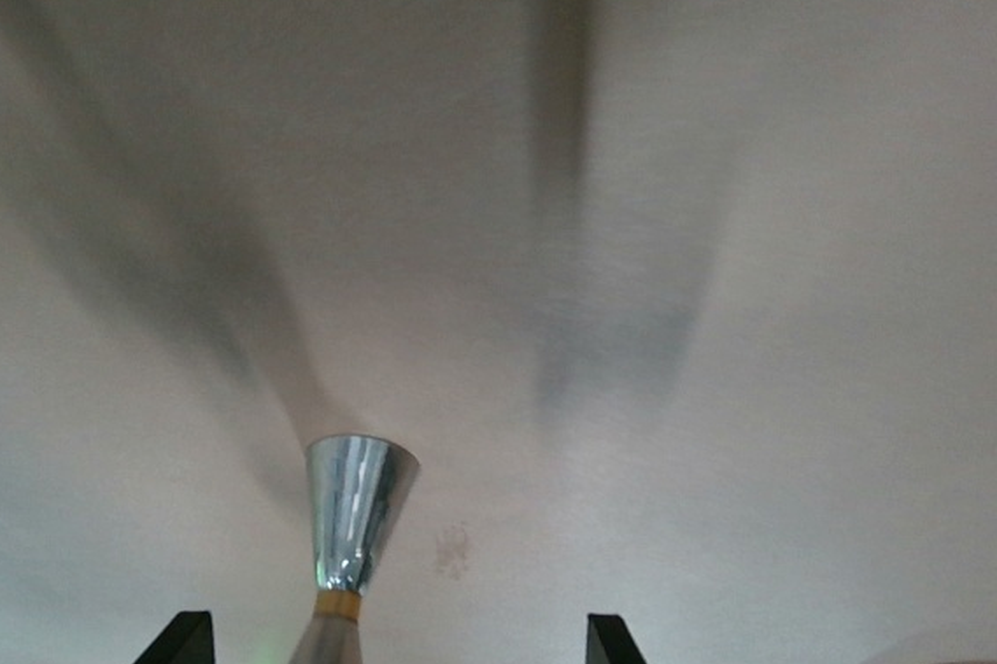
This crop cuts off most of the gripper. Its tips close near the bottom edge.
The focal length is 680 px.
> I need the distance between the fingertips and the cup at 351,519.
2.7 inches
